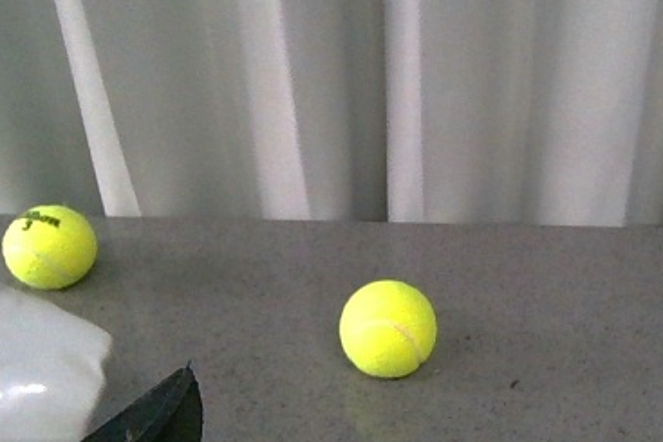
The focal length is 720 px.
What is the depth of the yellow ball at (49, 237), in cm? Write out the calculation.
Physical size ~ 6.7 cm
Edges: (49, 206), (49, 289)
Apparent size = 289 - 206 = 83 px
Distance = focal length * physical size / apparent size = 720 * 6.7 / 83 = 58.1 cm
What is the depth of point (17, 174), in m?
0.706
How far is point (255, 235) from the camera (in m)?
0.683
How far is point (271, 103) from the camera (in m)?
0.647
